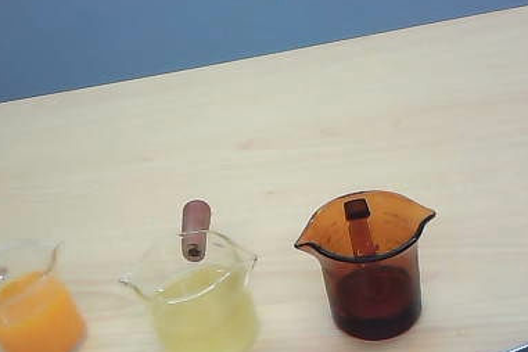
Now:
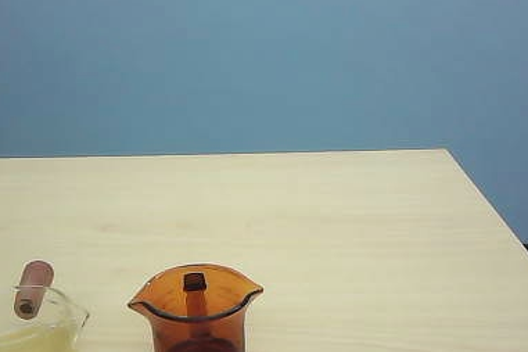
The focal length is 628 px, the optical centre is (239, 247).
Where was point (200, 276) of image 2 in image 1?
[362, 203]
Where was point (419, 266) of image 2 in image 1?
out of view
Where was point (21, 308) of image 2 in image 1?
[189, 252]
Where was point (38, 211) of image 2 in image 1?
[177, 135]
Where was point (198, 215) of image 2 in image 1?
[340, 118]
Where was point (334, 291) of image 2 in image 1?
[506, 191]
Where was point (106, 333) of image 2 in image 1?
[269, 263]
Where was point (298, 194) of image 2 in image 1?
[448, 76]
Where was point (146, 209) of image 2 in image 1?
[283, 119]
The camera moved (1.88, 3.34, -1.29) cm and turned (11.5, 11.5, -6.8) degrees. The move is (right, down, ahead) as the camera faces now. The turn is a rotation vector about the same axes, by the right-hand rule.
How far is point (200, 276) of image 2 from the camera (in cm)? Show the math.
Same point in image 1: (362, 203)
Lens distortion: small
Corrected for the turn = (362, 203) rotated by (-11.5, -11.5, 6.8) degrees = (232, 337)
Disparity in y = 337 - 276 = 61 px
Pixels from centre = 337 - 247 = 90 px
Depth = (focal length * move down - pixels from centre * move ahead) / disparity = (628 * 3.34 - 90 * (-1.29)) / 61 = (2097.52 - (-116.1)) / 61 = 2213.62 / 61 = 36.3 cm
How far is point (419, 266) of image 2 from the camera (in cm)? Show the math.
Same point in image 1: out of view, so can't triangulate
Depth by eye ≈ 47.4 cm
